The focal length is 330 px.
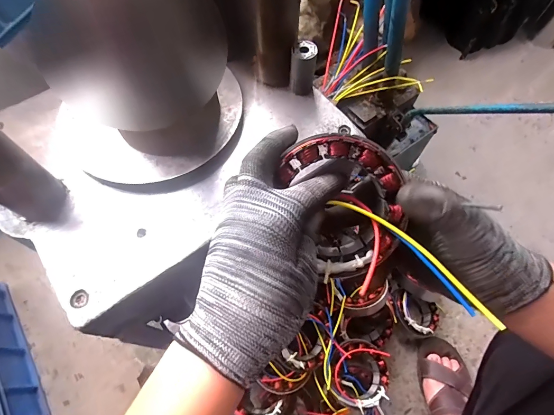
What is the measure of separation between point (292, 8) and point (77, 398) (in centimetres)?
87.9

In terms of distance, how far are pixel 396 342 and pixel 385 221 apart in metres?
0.637

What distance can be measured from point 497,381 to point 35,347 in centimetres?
91.8

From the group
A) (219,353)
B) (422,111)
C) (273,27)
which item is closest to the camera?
(219,353)

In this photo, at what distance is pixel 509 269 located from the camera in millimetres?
239

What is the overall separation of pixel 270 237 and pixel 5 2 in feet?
1.958

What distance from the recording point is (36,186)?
403 mm

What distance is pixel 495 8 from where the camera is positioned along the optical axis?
1126mm

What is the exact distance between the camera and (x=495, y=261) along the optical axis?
0.232 metres

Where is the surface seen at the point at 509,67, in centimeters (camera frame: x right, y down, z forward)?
(85.0, -51.1, 119.8)

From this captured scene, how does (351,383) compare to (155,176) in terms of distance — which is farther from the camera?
(351,383)

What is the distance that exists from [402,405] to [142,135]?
75.0cm

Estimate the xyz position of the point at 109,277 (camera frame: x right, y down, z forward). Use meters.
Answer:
(-0.208, 0.087, 0.406)

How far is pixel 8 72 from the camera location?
82.0cm

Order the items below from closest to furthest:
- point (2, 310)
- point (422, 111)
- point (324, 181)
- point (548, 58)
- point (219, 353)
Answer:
point (219, 353), point (324, 181), point (422, 111), point (2, 310), point (548, 58)

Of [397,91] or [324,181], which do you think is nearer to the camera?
[324,181]

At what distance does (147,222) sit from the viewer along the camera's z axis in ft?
1.442

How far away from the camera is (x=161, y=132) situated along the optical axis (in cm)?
45.3

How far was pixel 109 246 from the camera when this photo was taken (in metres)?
0.427

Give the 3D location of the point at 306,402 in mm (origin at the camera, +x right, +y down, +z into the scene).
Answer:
(64, 420, 705)

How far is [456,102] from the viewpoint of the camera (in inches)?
45.60

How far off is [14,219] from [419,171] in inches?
38.78
